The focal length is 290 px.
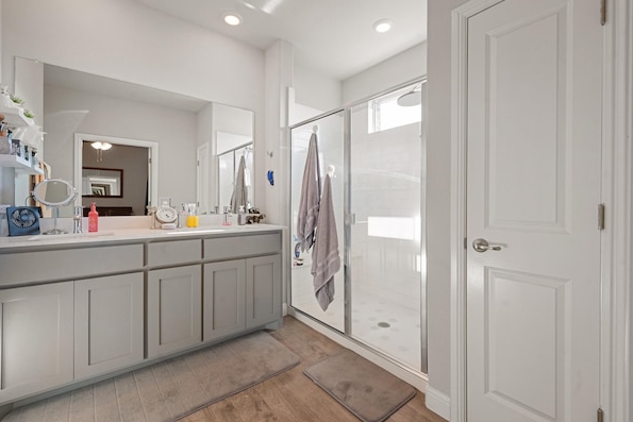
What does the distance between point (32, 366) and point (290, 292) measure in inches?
75.3

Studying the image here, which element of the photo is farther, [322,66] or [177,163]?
[322,66]

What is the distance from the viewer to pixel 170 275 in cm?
195

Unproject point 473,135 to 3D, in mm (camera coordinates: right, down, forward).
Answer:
(777, -375, 1427)

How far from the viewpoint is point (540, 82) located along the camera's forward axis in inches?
48.4

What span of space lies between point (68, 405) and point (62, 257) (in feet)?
2.69

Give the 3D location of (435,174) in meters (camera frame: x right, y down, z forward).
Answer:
(0.65, -0.20, 1.57)

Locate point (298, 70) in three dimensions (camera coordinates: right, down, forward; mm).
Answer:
(-219, -1669, 3365)

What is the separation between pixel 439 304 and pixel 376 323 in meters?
1.19

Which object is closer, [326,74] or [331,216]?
[331,216]

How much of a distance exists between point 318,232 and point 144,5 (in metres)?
2.38

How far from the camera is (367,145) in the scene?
266 cm

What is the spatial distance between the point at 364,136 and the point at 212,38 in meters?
1.73

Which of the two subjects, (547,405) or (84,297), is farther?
(84,297)

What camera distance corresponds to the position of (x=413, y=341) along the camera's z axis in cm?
231

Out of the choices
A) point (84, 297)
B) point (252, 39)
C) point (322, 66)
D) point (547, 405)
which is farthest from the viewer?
point (322, 66)

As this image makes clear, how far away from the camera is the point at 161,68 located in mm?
2410

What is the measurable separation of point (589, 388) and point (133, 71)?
3.32 m

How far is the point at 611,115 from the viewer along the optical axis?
41.6 inches

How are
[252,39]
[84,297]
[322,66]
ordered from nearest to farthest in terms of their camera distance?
1. [84,297]
2. [252,39]
3. [322,66]

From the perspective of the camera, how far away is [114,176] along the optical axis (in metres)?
2.22

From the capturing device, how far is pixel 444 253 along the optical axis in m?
1.55

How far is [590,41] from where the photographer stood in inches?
43.4
